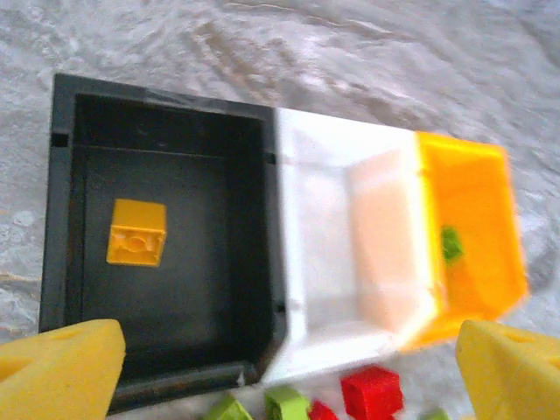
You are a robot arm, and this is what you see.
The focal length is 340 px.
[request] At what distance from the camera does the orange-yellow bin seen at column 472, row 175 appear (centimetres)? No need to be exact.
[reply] 35 cm, roughly.
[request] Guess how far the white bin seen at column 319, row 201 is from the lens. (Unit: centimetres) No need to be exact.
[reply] It's about 31 cm away.
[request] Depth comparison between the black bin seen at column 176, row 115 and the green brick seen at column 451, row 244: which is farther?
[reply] I'd go with the green brick.
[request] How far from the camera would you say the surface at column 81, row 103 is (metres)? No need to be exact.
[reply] About 0.18 m.
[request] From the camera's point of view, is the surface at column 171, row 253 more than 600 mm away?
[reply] No.
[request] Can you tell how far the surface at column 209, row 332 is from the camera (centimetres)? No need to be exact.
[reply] 25 cm or so.
